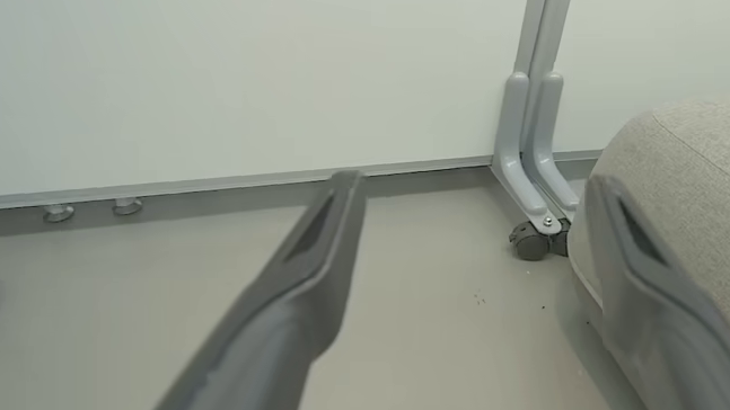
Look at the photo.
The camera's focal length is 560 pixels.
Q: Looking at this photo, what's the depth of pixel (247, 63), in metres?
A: 0.756 m
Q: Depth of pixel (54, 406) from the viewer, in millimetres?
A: 644 mm
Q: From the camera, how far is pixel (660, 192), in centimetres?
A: 50.8 cm
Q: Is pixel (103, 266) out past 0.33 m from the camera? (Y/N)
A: Y
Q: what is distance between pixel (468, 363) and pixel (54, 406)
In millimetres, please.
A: 451 mm
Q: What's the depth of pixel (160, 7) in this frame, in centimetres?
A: 69.2 cm
